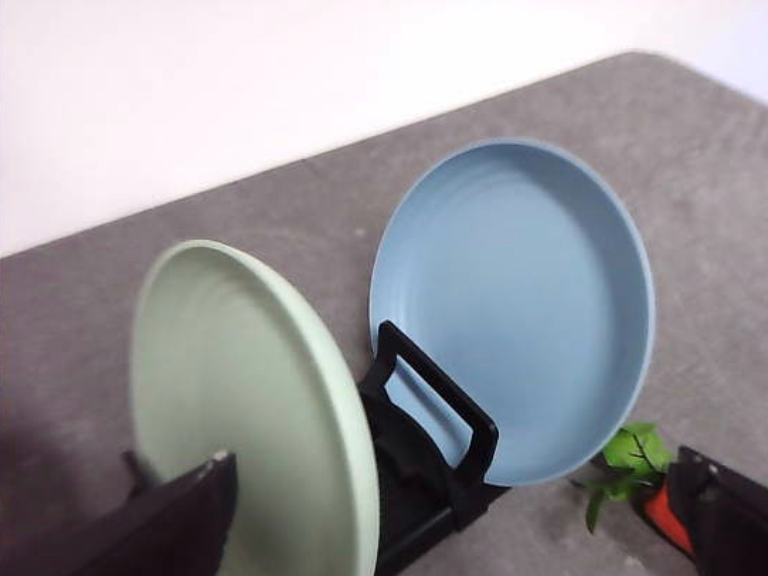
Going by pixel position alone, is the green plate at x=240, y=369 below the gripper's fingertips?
no
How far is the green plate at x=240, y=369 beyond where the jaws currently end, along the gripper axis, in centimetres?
16.0cm
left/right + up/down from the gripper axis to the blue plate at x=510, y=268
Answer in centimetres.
right by 3.3cm and down by 2.4cm
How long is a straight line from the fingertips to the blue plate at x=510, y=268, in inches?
10.7in
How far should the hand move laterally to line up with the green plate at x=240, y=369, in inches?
left by 4.0in
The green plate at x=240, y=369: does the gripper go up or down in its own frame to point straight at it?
down
